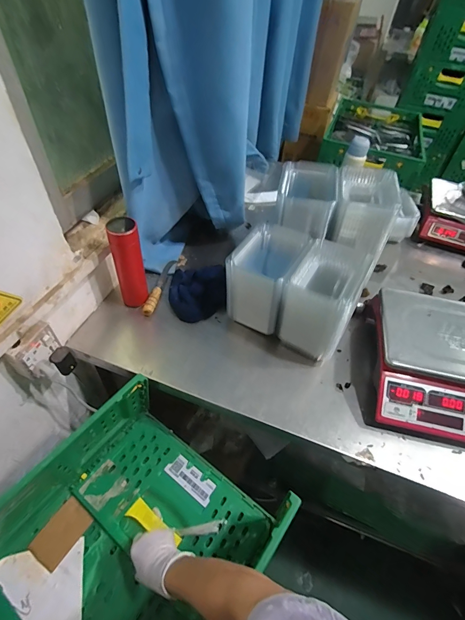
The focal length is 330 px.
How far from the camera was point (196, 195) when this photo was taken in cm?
86.7

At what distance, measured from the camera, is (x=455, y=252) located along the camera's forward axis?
103.4 centimetres

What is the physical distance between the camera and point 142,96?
2.032 ft

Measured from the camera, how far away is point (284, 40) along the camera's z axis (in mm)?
1094

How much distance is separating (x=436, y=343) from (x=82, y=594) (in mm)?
803

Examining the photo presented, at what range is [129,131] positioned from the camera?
0.622 meters

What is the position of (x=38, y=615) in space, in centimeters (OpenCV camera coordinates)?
(-32.2, 50.8, 54.5)

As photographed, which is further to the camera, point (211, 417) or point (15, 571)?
point (211, 417)

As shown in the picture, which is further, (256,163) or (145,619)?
(256,163)

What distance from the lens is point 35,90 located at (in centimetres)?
58.3

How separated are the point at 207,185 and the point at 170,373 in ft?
1.501

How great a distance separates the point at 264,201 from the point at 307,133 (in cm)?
94.9

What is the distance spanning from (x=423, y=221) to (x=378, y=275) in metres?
0.251

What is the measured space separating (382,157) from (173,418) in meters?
1.198

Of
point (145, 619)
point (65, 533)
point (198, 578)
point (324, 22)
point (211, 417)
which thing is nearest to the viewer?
point (198, 578)

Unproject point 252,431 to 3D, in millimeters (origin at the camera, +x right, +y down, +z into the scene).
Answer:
(58, 363, 979)

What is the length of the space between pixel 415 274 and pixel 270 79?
82.8cm

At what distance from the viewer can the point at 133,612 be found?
556 millimetres

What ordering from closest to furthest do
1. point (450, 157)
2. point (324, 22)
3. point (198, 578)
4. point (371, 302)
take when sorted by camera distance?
point (198, 578)
point (371, 302)
point (324, 22)
point (450, 157)

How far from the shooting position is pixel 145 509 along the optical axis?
2.108 feet

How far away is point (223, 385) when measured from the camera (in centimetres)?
68.9

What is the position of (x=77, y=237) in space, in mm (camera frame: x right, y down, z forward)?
(-340, -161, 722)

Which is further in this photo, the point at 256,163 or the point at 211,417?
the point at 256,163
